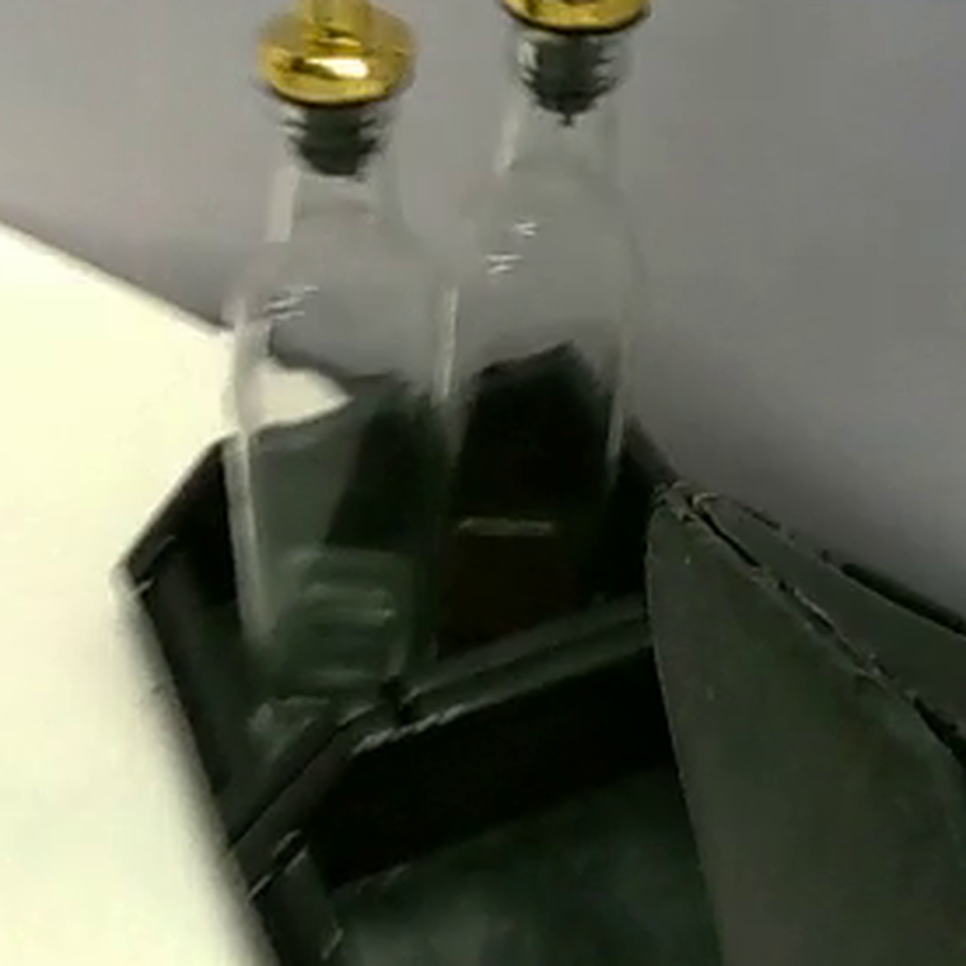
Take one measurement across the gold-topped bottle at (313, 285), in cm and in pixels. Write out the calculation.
Physical size ≈ 5.2 cm
Edges: (239, 285), (442, 285)
Size in the image = 442 − 239 = 203 px
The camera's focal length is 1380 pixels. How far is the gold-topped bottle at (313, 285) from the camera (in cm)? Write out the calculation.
Distance = focal length × physical size / size in the image = 1380 × 5.2 / 203 = 35.3 cm
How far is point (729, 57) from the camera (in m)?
0.45
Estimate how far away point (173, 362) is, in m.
0.61
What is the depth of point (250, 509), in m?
0.38
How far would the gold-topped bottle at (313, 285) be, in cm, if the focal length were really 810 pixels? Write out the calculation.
Distance = focal length × physical size / size in the image = 810 × 5.2 / 203 = 20.7 cm
